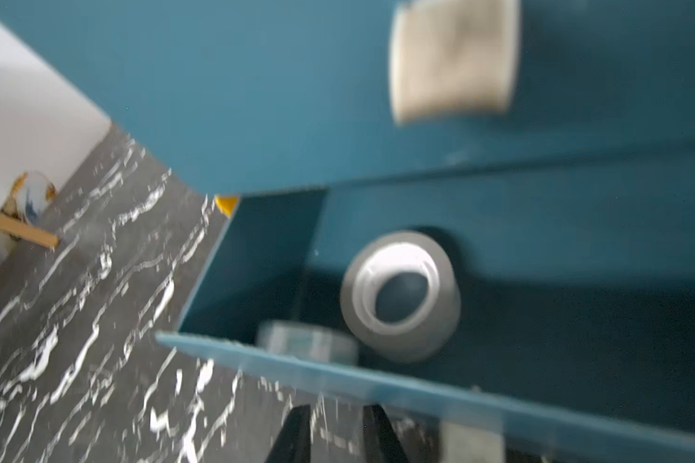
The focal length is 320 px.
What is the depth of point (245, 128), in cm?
7.6
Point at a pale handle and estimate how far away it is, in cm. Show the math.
Location: (452, 46)
Endpoints: (389, 53), (520, 37)
Span in the image = sqrt((520 - 389)^2 + (53 - 37)^2) = 132 px
True span: about 1.5 cm
Distance from the camera = focal length * true span / span in the image = 320 * 1.5 / 132 = 3.6 cm
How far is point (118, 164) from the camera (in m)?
0.39
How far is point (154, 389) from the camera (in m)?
0.19
